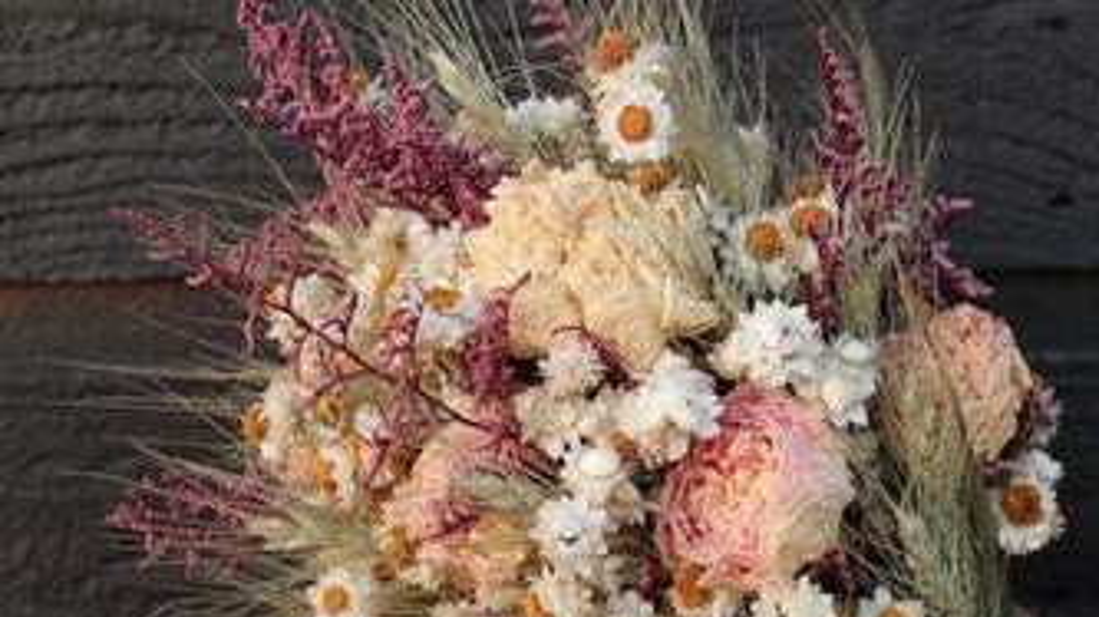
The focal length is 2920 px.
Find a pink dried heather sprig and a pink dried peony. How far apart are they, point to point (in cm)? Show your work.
Pink dried heather sprig: at (879, 202), depth ~ 78.6 cm
Pink dried peony: at (757, 493), depth ~ 74.1 cm
Difference across the image ~ 8.5 cm
Depth difference = 78.6 - 74.1 = 4.5 cm
Total distance = sqrt(difference across the image**2 + depth difference**2) = sqrt(8.5**2 + 4.5**2) = 9.6 cm
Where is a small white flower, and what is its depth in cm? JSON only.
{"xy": [773, 348], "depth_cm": 75.7}
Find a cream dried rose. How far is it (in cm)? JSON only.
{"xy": [595, 262], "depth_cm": 76.1}
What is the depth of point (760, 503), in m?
0.740
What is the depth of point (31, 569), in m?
1.040
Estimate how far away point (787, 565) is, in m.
0.750
